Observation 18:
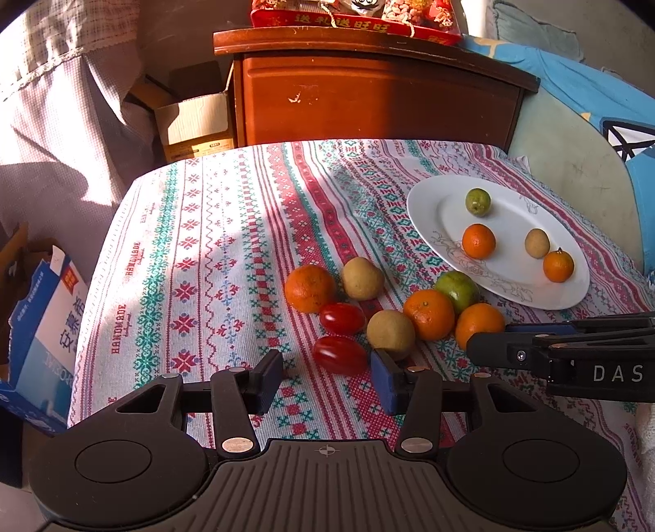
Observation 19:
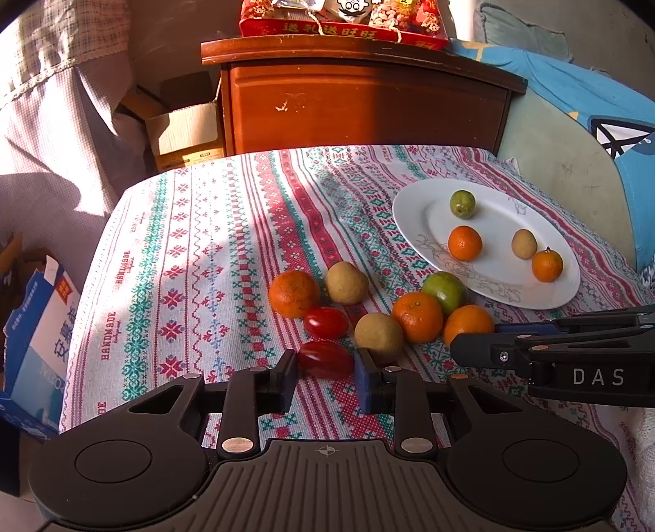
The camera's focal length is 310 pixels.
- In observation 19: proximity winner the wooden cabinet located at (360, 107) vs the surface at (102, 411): surface at (102, 411)
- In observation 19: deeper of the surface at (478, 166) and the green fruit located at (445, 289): surface at (478, 166)
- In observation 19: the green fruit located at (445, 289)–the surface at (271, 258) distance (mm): 131
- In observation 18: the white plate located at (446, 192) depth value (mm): 305
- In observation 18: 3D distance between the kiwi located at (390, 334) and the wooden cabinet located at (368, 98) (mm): 327
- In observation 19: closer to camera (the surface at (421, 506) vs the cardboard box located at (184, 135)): surface at (421, 506)
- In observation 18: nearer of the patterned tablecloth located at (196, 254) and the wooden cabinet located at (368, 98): patterned tablecloth
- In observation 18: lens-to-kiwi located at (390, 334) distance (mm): 164
